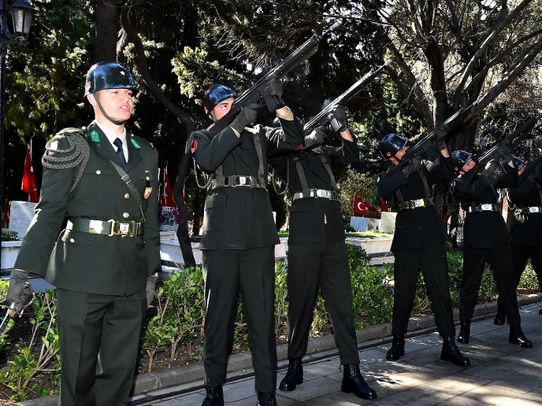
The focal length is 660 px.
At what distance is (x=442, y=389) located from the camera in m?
5.83

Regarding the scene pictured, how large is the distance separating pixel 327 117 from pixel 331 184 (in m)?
0.60

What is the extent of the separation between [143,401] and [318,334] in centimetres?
288

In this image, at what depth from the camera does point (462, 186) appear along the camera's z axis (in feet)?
26.5

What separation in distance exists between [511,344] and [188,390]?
4219 mm

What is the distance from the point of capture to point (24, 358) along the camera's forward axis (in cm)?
516

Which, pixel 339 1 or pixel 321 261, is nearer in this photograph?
pixel 321 261

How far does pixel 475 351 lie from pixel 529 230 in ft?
7.99

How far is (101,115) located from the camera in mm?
4053

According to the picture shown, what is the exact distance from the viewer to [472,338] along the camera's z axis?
8221mm

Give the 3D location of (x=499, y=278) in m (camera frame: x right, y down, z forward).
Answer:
(2.78, 0.93, 7.87)

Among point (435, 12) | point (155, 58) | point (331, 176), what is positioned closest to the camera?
point (331, 176)

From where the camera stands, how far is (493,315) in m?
10.1

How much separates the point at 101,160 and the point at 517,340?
5.87 m

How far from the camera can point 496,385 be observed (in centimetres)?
601

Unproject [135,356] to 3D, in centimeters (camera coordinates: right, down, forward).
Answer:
(-84, 96, 407)

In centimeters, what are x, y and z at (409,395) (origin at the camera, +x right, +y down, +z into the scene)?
(122, 169, 564)

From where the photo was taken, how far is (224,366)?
4.95 m

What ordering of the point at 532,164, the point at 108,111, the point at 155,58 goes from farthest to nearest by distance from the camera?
the point at 155,58 → the point at 532,164 → the point at 108,111

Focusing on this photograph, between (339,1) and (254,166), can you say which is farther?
(339,1)

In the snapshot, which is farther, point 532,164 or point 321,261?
point 532,164

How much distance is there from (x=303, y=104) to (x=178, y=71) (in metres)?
3.67

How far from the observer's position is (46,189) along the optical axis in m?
3.80
